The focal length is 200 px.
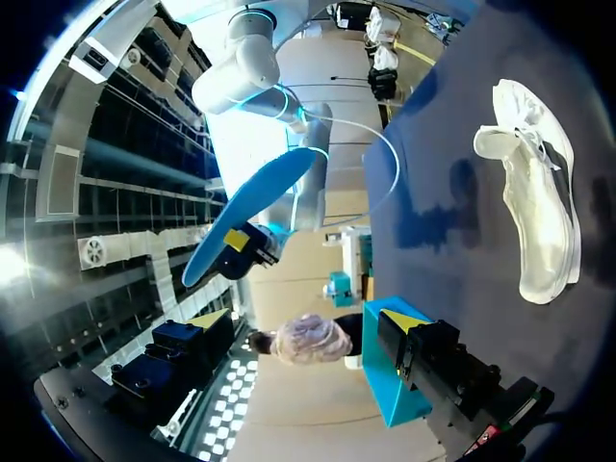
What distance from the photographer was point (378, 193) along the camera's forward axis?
840mm

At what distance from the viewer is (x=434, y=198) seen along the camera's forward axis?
438 millimetres

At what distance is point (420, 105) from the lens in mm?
399

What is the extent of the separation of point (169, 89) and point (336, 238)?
5.449 meters

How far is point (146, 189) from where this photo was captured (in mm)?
3515

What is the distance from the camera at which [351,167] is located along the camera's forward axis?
213.8 cm

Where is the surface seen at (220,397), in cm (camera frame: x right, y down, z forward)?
(-210.7, 398.3, 351.3)

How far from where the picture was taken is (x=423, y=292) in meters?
0.510

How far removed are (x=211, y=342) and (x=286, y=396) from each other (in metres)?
2.363

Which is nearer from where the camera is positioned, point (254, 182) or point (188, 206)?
point (254, 182)

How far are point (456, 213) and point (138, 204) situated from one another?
5.036m

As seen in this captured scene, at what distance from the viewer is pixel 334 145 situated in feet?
6.835

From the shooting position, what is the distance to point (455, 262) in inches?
14.48

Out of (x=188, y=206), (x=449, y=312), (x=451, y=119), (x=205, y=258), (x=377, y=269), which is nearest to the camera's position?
(x=205, y=258)

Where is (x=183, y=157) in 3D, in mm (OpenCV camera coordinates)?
(-3296, -2100, 4455)

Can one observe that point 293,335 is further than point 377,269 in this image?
Yes

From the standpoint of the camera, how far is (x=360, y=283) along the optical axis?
185.3 cm

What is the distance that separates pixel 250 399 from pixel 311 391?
2.252 ft

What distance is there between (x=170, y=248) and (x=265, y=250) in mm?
4897

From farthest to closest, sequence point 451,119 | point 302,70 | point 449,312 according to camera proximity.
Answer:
point 302,70, point 449,312, point 451,119

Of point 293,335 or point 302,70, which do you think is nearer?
point 293,335

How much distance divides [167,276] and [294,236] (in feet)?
11.222

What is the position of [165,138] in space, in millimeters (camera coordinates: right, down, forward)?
(-3561, -2460, 3788)
